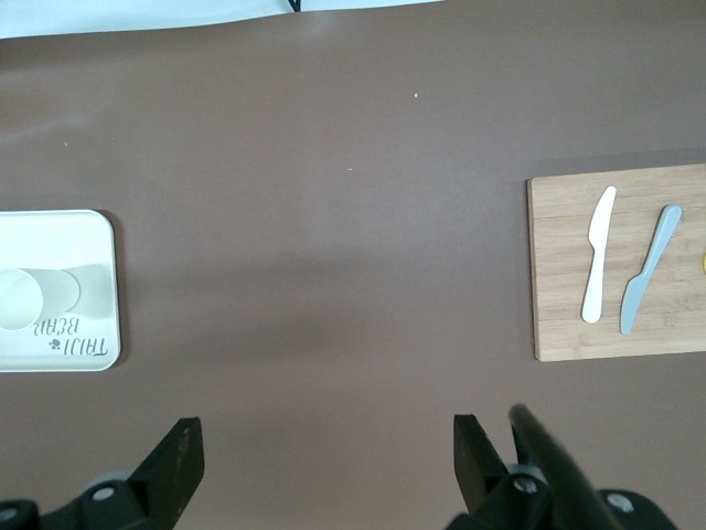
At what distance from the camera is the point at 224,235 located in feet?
1.87

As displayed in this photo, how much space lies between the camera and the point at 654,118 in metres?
0.54

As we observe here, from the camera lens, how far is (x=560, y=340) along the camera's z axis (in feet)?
1.82

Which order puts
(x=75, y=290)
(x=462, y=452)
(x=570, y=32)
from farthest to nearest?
1. (x=75, y=290)
2. (x=570, y=32)
3. (x=462, y=452)

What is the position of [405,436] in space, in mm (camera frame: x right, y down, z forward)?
(68, 233, 584)

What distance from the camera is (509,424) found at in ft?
1.90

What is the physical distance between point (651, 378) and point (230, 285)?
57.9 cm

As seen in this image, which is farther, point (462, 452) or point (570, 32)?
point (570, 32)

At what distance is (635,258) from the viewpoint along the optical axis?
54.1 cm

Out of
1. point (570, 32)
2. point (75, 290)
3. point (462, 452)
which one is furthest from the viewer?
point (75, 290)

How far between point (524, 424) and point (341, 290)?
1.506 feet

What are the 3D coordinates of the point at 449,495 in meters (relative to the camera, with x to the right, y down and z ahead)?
(0.130, 0.317, 0.588)

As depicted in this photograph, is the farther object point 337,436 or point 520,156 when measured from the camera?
point 337,436

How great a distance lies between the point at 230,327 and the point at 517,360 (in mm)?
391

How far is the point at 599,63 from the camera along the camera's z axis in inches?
21.16

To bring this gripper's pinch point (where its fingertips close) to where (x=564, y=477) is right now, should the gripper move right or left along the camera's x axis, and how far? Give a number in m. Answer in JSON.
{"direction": "right", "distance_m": 0.058}

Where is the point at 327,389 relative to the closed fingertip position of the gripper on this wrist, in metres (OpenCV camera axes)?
(-0.028, 0.107, 0.419)

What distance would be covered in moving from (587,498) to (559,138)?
1.804ft

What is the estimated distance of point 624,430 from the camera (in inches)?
22.52

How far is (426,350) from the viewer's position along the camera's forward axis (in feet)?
1.88

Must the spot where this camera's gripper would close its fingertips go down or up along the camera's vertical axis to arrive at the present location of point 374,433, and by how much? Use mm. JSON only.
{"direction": "down", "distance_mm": 169}

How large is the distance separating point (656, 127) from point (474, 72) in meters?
0.24

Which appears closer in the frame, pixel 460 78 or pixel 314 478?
pixel 460 78

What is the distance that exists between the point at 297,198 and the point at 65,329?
371mm

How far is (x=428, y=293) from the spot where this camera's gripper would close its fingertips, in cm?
41.9

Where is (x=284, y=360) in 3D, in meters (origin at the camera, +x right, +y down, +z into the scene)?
(-0.097, 0.128, 0.581)

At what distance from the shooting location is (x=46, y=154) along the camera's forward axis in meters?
0.57
